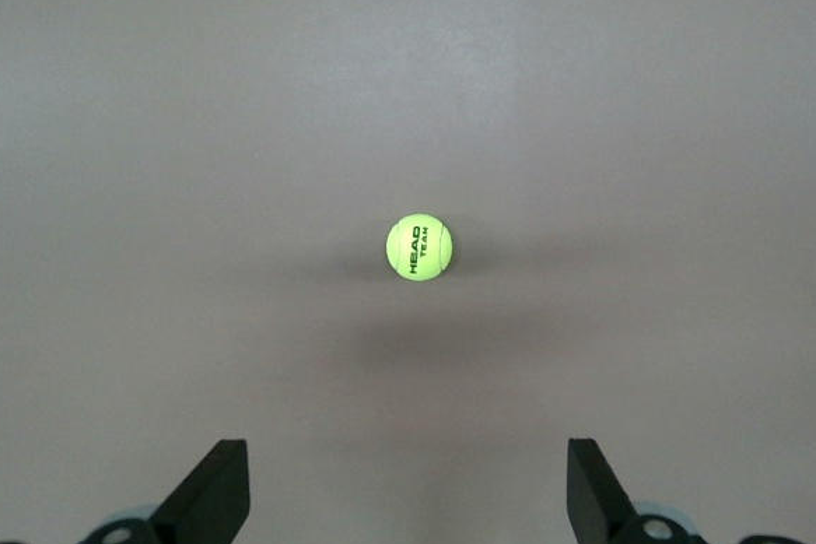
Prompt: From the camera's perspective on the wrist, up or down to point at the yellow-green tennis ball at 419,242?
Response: Up

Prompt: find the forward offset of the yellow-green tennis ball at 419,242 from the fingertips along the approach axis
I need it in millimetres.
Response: Around 359 millimeters

